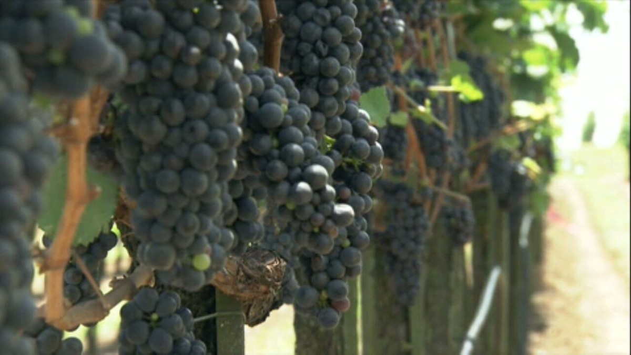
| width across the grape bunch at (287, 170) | 7.3 cm |
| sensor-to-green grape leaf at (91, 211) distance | 104.2 cm |
